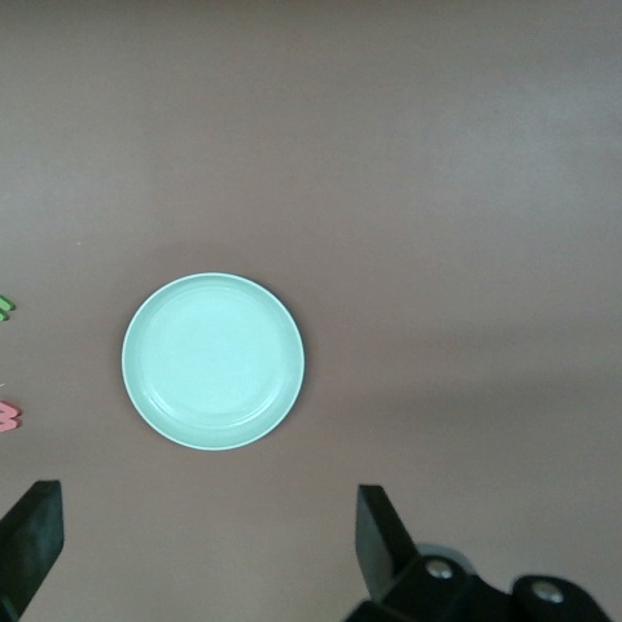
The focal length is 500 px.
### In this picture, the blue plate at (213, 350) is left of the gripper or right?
My answer: left.

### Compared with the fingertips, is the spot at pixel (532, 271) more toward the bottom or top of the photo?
The spot at pixel (532, 271) is nearer the top of the photo than the fingertips.

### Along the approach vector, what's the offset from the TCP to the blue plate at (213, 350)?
402 mm or so.

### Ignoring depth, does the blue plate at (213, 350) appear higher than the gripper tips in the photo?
Yes.

